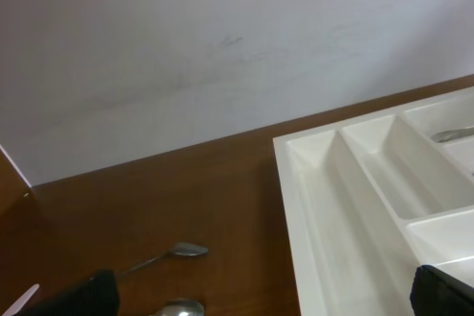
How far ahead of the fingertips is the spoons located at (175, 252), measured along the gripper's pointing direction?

Approx. 21.7 centimeters.

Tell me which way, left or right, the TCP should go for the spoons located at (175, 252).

Left, judging by the image.

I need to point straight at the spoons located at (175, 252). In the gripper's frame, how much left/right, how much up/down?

Shift 10.7 centimeters to the left and 17.2 centimeters down.

